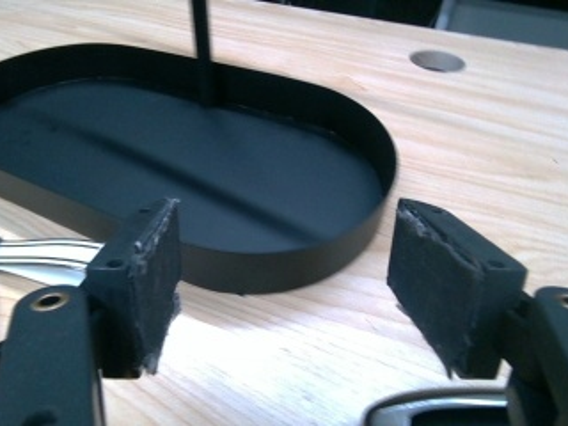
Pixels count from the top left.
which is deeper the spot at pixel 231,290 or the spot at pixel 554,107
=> spot at pixel 554,107
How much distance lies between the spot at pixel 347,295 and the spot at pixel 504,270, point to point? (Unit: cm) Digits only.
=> 11.1
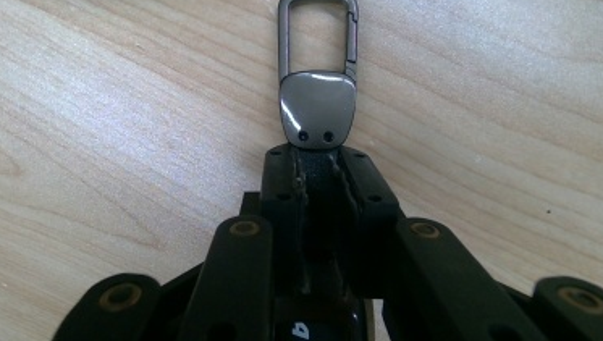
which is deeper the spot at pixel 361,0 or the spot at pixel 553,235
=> spot at pixel 553,235
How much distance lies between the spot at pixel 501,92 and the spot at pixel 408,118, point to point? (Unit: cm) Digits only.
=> 2.8
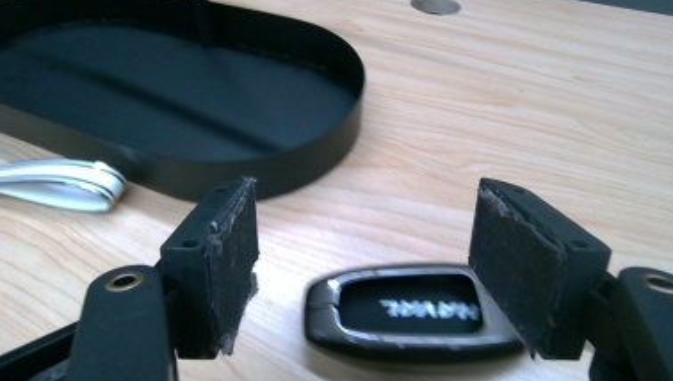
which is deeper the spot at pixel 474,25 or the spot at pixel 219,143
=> spot at pixel 474,25
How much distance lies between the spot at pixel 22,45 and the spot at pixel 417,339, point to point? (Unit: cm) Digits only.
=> 35.7
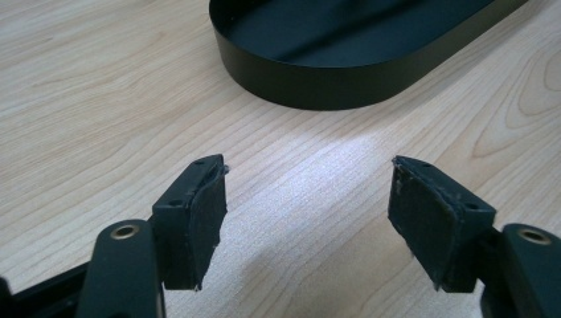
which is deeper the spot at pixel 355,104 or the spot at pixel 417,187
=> spot at pixel 355,104
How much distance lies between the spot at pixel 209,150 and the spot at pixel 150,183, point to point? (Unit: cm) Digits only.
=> 3.5
